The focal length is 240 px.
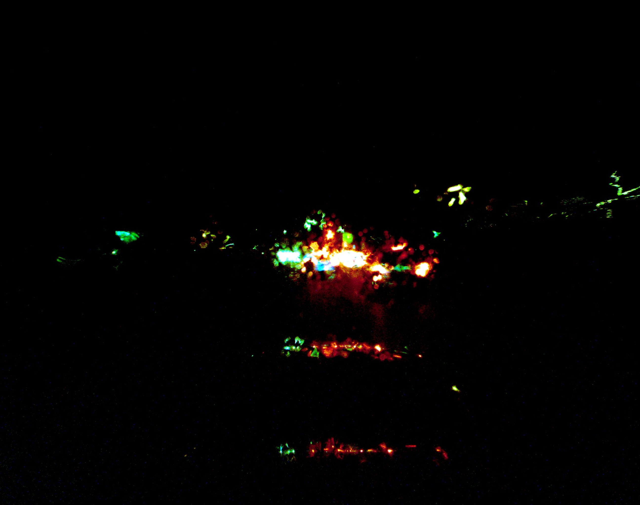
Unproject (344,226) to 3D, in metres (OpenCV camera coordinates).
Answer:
(5.18, -6.25, 61.74)

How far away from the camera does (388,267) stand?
8.16m

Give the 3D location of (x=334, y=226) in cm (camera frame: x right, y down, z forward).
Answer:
(248, -619, 6190)

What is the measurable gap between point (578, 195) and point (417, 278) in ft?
82.7

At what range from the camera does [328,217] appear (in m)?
61.5

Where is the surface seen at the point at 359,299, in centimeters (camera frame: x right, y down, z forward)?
(113, 156, 775)

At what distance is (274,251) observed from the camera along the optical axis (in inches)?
2112

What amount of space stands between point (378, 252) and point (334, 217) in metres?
54.1

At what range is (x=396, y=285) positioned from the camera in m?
8.08

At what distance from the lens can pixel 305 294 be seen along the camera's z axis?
28.3ft

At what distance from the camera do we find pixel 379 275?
8.18 m

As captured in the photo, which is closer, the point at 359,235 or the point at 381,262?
the point at 381,262

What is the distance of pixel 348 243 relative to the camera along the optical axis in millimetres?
61971

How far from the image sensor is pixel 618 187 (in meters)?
17.3

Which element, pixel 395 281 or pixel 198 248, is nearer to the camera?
pixel 395 281

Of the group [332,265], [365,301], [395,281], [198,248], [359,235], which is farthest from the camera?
[359,235]

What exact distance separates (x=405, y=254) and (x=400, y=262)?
0.32 m

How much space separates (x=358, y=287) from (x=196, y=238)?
47698mm

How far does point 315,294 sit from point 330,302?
4.71ft

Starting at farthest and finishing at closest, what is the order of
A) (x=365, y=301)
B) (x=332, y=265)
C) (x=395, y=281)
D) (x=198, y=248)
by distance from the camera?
(x=198, y=248) > (x=332, y=265) > (x=395, y=281) > (x=365, y=301)

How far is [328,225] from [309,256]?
35.2 m

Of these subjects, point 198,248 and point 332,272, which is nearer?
point 332,272

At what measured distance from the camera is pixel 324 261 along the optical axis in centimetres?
1455
